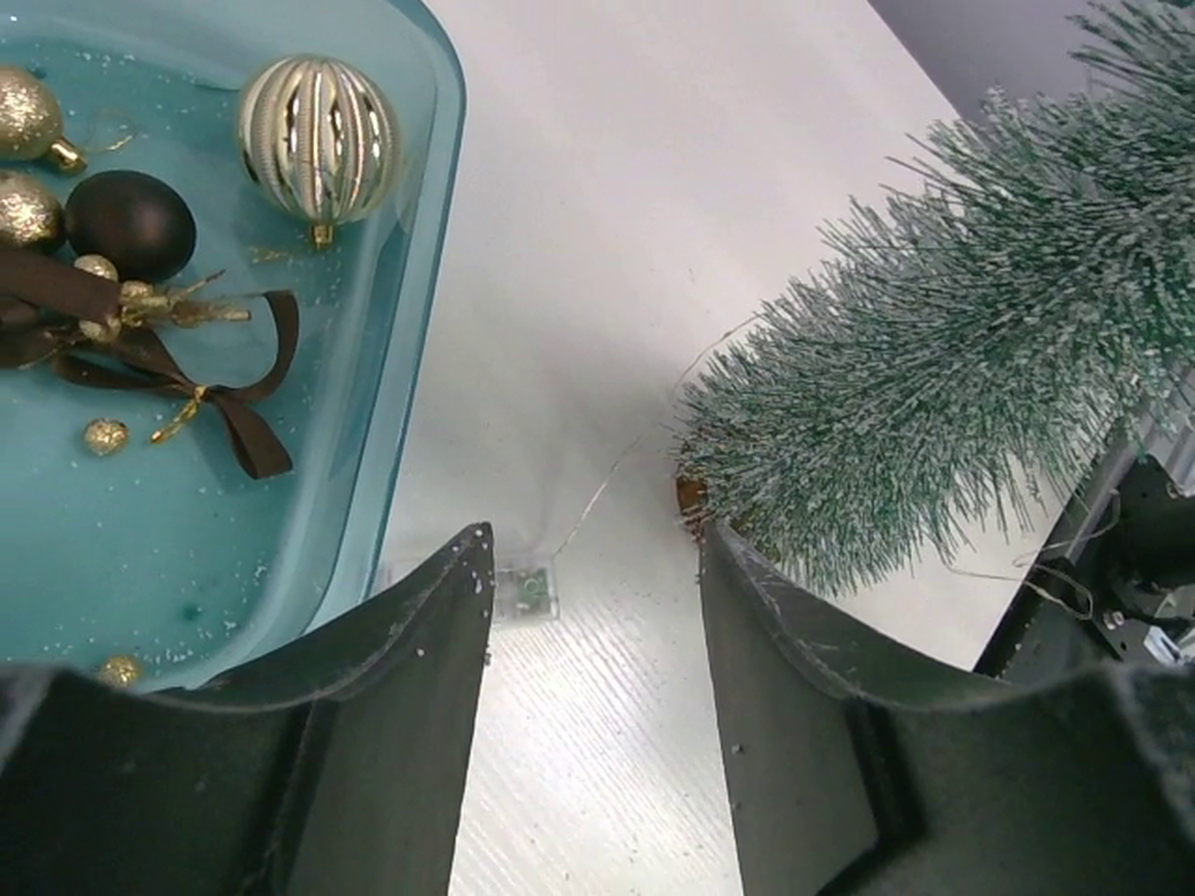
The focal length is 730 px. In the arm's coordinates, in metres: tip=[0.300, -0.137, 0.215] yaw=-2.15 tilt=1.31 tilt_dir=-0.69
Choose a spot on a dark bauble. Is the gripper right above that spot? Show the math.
Dark bauble: at (126, 215)
Spot straight below the gripper: (419, 660)
Offset right in the picture ~ -0.143 m
Offset up in the picture ~ 0.164 m
Picture right, in the arm's axes = (cos(yaw), sin(yaw)) = (cos(-2.15), sin(-2.15)) = (-0.547, -0.837)
Picture up, in the arm's axes = (-sin(yaw), cos(yaw)) = (0.837, -0.547)
Move = offset right * picture right + offset up * picture up = -0.143 * (-0.547, -0.837) + 0.164 * (0.837, -0.547) = (0.215, 0.030) m
Target = tip + move = (0.300, -0.137) + (0.215, 0.030) = (0.515, -0.107) m
Distance to move = sqrt(0.215**2 + 0.030**2) = 0.217 m
Lined up (within 0.02 m)? 0.217 >= 0.02, so no
